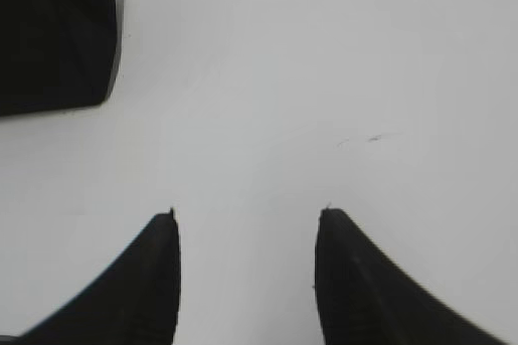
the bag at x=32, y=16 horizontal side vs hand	left
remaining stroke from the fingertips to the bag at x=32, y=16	25.6 cm
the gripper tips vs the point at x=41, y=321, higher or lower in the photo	higher
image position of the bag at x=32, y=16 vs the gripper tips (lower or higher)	higher
